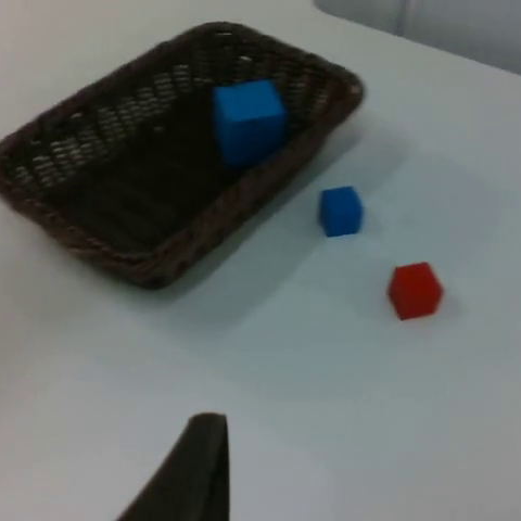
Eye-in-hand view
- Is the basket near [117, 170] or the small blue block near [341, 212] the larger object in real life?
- the basket
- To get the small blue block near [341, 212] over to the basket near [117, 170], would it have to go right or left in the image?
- left
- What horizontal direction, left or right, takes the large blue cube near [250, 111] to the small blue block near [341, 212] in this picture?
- right
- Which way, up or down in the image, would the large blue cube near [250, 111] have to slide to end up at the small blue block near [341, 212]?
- down
